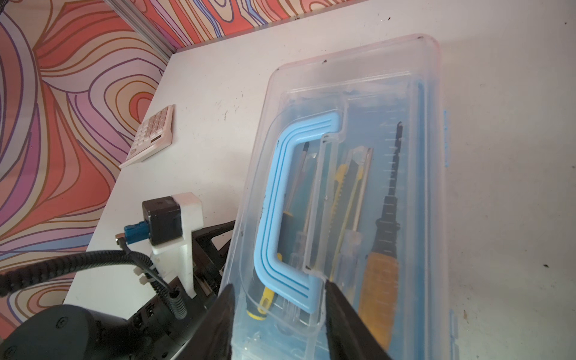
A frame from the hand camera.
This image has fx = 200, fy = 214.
### What's nearer the camera in this picture, pixel (185, 160) or pixel (97, 87)?
Pixel (185, 160).

### Next: depth of pixel (58, 99) minus depth of pixel (308, 19). Give it in cm.
Around 6.5 cm.

### which is nearer, pixel (199, 164) or pixel (162, 39)
Pixel (199, 164).

### Depth of pixel (184, 129) from the viewer? Give it in cm.
Around 46.4 cm.

